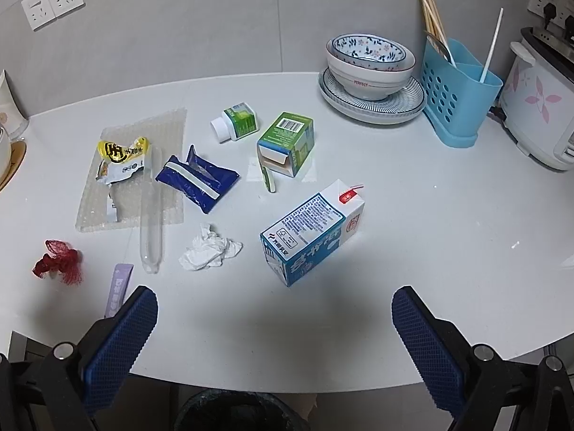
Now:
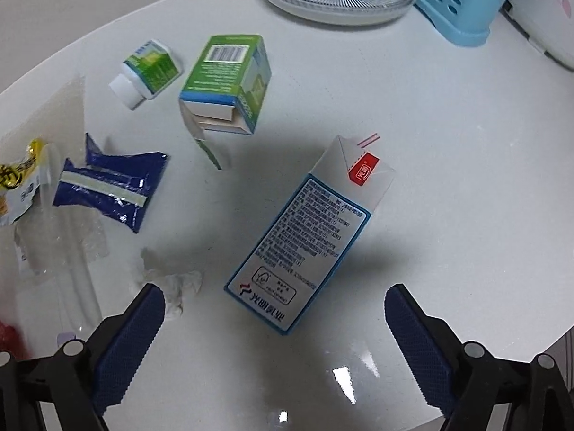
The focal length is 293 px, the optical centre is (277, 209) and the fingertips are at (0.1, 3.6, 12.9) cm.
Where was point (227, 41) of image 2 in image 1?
[292, 118]
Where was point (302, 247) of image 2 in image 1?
[306, 224]
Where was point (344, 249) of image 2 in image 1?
[327, 230]
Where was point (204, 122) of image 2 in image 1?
[267, 162]
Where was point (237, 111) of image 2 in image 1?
[288, 159]
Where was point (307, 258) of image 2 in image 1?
[307, 230]
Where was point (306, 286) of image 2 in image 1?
[303, 242]
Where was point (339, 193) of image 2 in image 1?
[332, 205]
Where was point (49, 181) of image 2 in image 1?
[150, 167]
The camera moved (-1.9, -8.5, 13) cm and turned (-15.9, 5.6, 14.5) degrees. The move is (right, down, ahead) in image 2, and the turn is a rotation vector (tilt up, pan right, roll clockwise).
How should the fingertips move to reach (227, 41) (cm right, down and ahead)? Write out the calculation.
Match in image 1: (292, 118)
Lens distortion: too large to triangulate
Depth ≈ 21.2 cm
Right of the camera ≈ -4.2 cm
Down from the camera ≈ -14.0 cm
From the fingertips = (right, down, depth) - fingertips = (-4.2, -14.0, 21.2) - (0.1, 3.6, 12.9) = (-4.3, -17.6, 8.3) cm
Is that point where the fingertips would close? no
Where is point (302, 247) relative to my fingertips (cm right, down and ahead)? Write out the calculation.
Match in image 1: (306, 224)
Lens distortion: small
With the camera's turn undone = (306, 224) rotated by (15.9, -5.6, -14.5) degrees = (270, 138)
Disparity in y = 138 - 247 = -109 px
Pixels from centre = 138 - 209 = -71 px
Depth = (focal length · move down - pixels from centre · move ahead) / disparity = (293 · (-8.5) - (-71) · 13) / (-109) = (-2490.5 - (-923)) / (-109) = -1567.5 / (-109) = 14.4 cm
Right of the camera = (x - centre x) · depth / focal length = (302 - 277) · 14.4 / 293 = 1.2 cm
Down from the camera = (y - centre y) · depth / focal length = (247 - 209) · 14.4 / 293 = 1.9 cm
From the fingertips = (right, down, depth) - fingertips = (1.2, 1.9, 14.4) - (0.1, 3.6, 12.9) = (1.1, -1.7, 1.5) cm
Is that point where the fingertips would close? no
